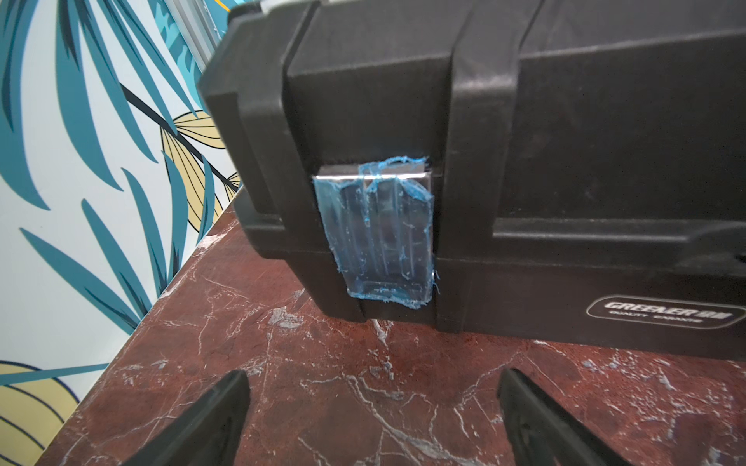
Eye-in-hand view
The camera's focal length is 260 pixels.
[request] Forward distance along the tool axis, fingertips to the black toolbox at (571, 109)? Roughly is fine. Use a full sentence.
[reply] Along the tool axis, the black toolbox at (571, 109) sits beyond the tool tip by 19 millimeters.
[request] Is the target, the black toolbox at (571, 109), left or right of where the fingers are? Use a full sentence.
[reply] The side of the gripper that the black toolbox at (571, 109) is on is the right.
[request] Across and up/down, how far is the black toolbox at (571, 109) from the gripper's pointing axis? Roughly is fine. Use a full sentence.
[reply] In the tool frame, pointing the fingers straight at the black toolbox at (571, 109) calls for a shift of 57 millimeters right and 84 millimeters up.
